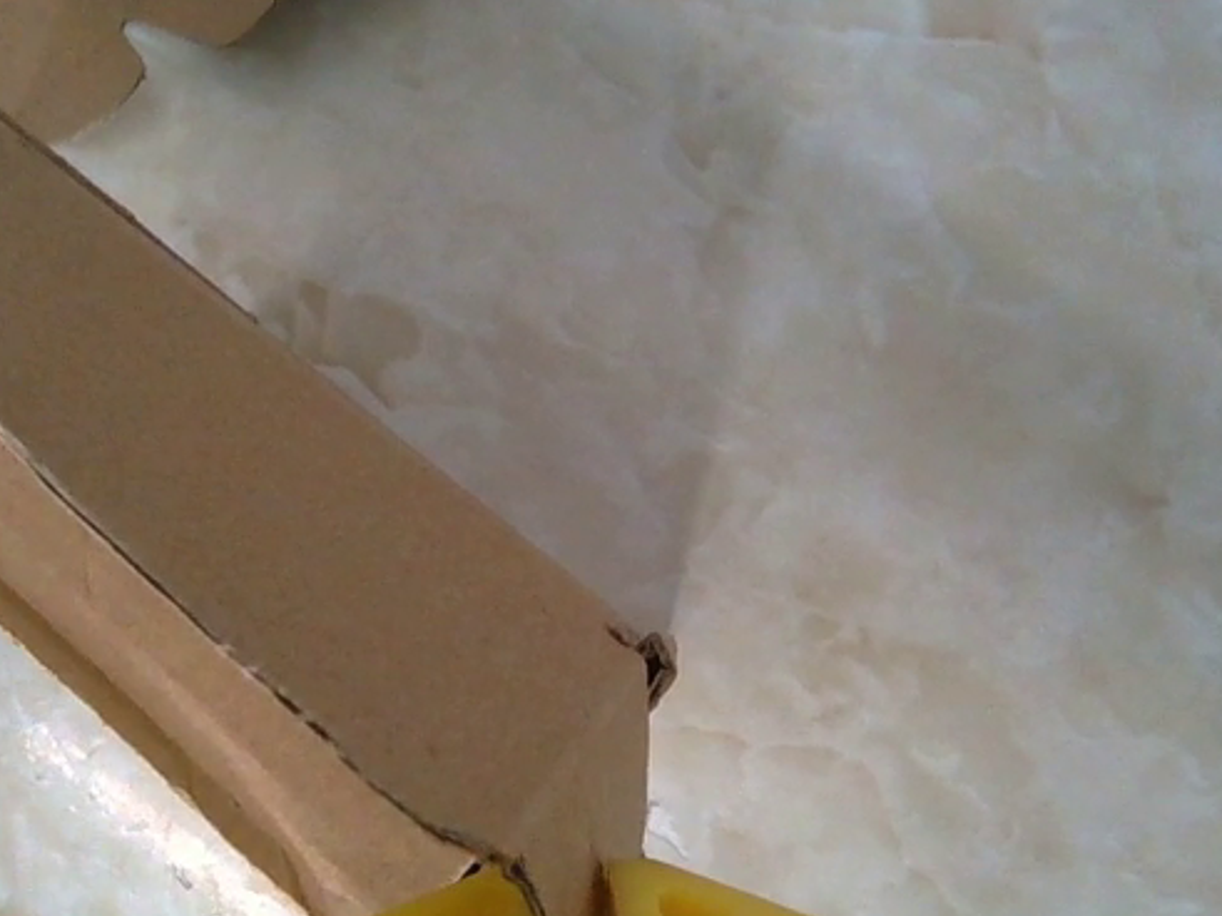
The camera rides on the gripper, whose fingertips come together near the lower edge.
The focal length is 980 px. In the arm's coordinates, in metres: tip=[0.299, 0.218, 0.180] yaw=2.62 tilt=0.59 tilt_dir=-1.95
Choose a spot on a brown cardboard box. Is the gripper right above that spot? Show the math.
Brown cardboard box: pixel (23, 8)
Where the gripper would land: (641, 753)
Gap right in the image: about -0.185 m
Gap up in the image: about 0.222 m
Image right, in the arm's axes = (cos(yaw), sin(yaw)) = (cos(2.62), sin(2.62)) = (-0.867, 0.498)
Image up, in the arm's axes = (-sin(yaw), cos(yaw)) = (-0.498, -0.867)
Move = gap right * image right + gap up * image up = -0.185 * (-0.867, 0.498) + 0.222 * (-0.498, -0.867) = (0.050, -0.285) m
New position = tip + move = (0.299, 0.218) + (0.050, -0.285) = (0.349, -0.067) m
Length of the move = sqrt(0.050^2 + (-0.285)^2) = 0.289 m
Lined up (within 0.02 m)? 0.289 >= 0.02, so no
